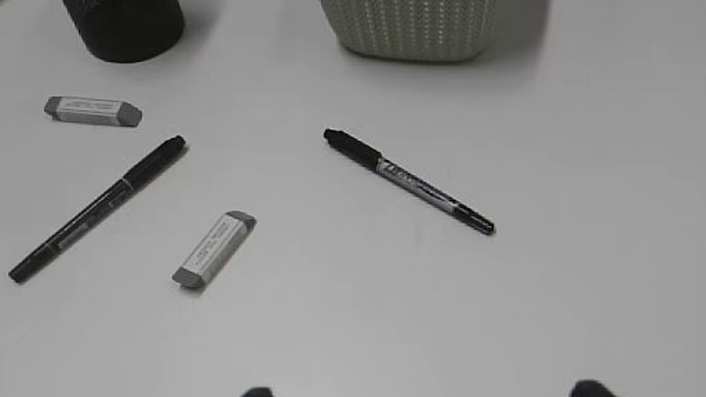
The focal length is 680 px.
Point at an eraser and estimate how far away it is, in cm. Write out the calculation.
Pixel: (69, 109)
Opposite edges: (44, 107), (141, 115)
Size in pixels = √((141 − 44)² + (115 − 107)²) = 97 px
Physical size ≈ 6.6 cm
Distance = focal length × physical size / size in pixels = 680 × 6.6 / 97 = 46.3 cm
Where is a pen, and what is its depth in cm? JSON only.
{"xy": [339, 139], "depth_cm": 46.0}
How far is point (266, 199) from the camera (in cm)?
44.3
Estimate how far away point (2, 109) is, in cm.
48.8
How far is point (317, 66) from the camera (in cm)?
50.9
